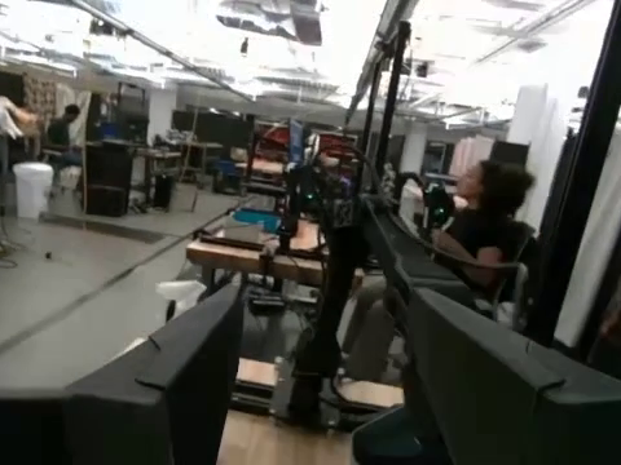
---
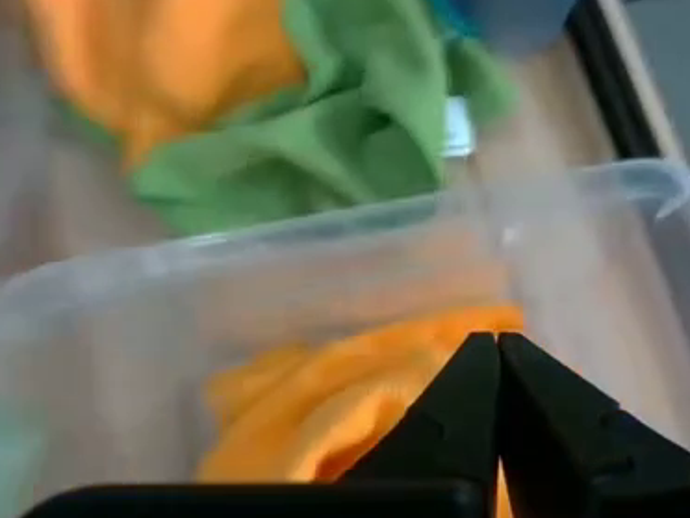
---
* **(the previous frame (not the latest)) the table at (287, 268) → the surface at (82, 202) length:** 14.4 ft
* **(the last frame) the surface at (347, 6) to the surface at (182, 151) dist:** 0.3 ft
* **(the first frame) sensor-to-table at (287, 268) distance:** 5.9 ft
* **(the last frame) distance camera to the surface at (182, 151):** 1.0 ft
